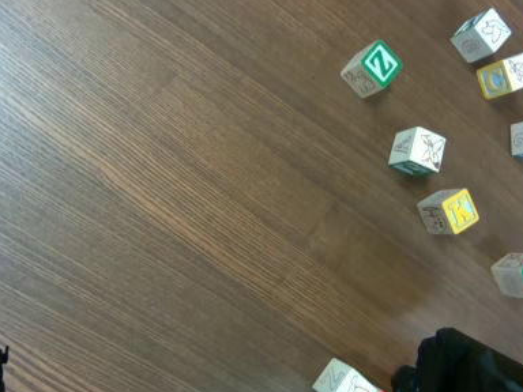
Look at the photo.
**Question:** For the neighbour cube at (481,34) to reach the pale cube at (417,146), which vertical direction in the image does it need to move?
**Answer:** down

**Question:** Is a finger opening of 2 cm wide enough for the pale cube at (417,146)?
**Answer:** no

